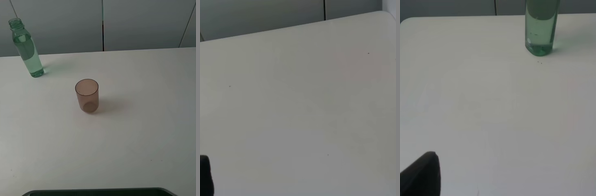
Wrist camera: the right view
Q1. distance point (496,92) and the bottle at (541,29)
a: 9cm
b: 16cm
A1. b

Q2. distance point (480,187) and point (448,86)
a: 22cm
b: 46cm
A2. a

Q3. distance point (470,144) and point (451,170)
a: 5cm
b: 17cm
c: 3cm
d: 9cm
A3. a

